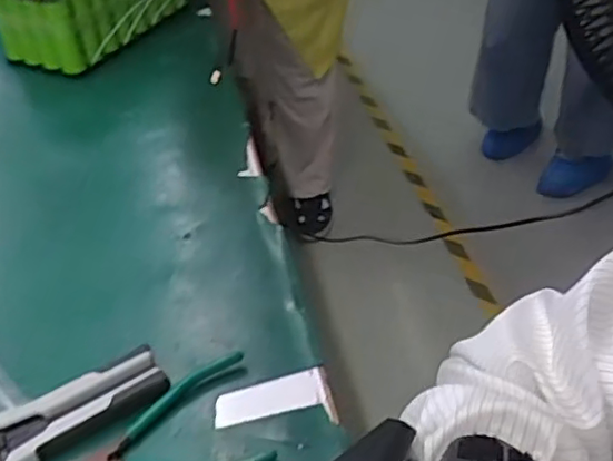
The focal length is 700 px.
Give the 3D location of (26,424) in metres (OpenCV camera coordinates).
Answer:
(-0.206, 0.143, 0.528)

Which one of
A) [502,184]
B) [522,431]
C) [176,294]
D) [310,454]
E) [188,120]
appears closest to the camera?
[522,431]

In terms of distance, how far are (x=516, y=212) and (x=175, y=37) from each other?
1.061m

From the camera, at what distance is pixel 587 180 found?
1.781 metres

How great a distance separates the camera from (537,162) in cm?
196.4

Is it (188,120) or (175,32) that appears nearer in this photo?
(188,120)

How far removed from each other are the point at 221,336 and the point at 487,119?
1498 mm

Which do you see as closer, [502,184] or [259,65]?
[259,65]

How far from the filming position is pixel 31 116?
0.939m

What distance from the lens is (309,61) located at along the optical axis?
156.2cm

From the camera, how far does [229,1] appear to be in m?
1.127

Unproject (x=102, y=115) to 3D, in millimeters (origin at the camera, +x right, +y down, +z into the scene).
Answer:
(-255, -145, 884)

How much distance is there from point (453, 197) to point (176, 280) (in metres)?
1.293

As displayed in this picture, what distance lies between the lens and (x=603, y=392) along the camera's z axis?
332mm

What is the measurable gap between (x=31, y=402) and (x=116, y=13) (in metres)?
0.613

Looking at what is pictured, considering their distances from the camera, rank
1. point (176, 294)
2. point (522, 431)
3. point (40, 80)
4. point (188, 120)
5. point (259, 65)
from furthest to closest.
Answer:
point (259, 65), point (40, 80), point (188, 120), point (176, 294), point (522, 431)

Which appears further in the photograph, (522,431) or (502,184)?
(502,184)

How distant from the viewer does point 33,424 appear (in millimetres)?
528

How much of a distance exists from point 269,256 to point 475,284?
1009 mm

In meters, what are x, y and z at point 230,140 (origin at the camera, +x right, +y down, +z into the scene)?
(-0.087, -0.104, 0.812)

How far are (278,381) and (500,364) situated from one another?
0.233 m

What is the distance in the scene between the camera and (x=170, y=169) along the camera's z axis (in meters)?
0.791

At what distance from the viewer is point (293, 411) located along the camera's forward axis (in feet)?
1.745
